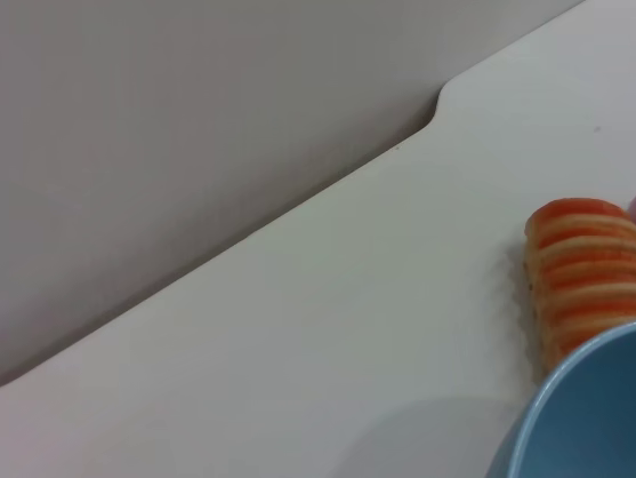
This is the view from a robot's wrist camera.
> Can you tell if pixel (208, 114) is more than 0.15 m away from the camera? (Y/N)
Y
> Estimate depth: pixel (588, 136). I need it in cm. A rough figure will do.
Around 47 cm.
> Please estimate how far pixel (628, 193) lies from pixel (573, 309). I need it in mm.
roughly 141 mm
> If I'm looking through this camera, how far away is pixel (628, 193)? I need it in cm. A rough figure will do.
Close to 44 cm.
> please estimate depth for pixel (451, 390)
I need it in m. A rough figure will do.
It's roughly 0.33 m from the lens.
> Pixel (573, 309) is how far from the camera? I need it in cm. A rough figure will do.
About 33 cm from the camera.
